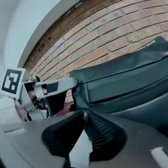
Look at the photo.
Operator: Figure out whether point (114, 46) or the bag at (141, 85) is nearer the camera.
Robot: The bag at (141, 85)
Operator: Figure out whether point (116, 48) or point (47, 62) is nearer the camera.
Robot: Point (116, 48)
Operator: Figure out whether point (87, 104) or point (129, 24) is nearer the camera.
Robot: Point (87, 104)
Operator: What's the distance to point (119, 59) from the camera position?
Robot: Roughly 14.6cm
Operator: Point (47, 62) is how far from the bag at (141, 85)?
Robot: Roughly 69.6cm
